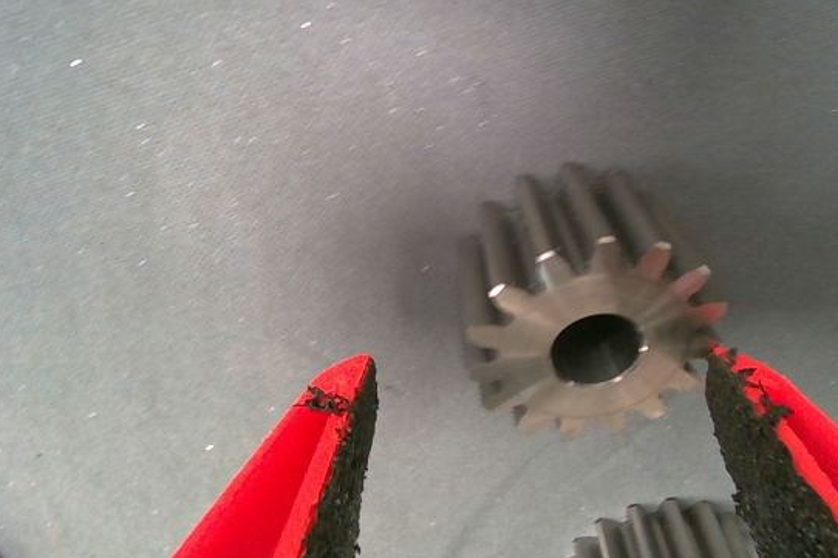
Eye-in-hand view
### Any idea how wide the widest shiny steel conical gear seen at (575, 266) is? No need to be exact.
4 centimeters

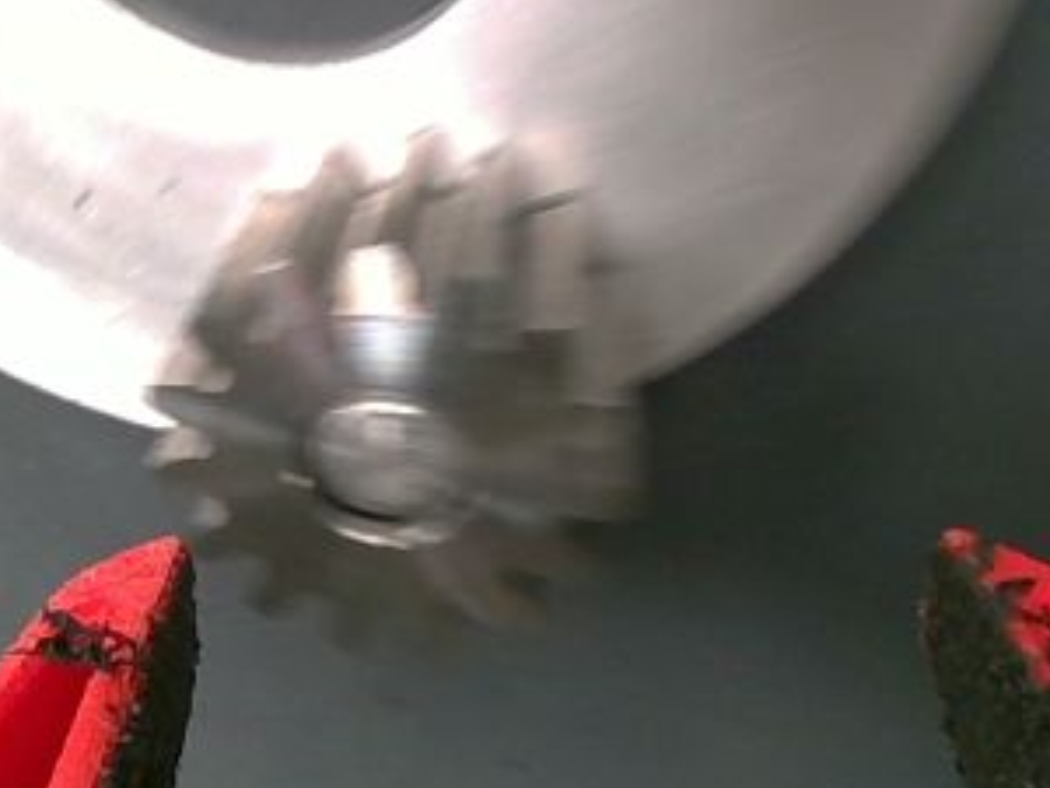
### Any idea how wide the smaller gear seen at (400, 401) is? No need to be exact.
4 centimeters

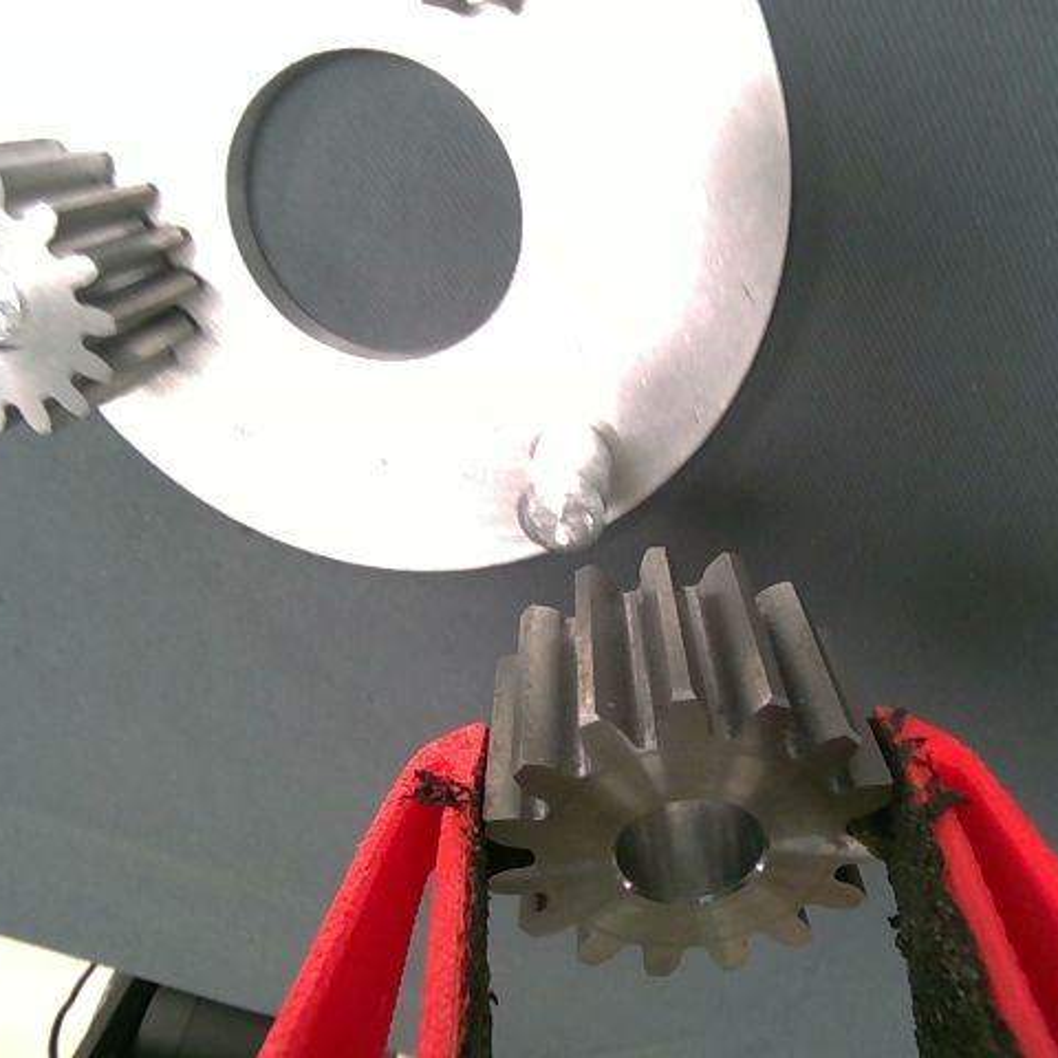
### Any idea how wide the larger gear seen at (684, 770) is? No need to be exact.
4 centimeters

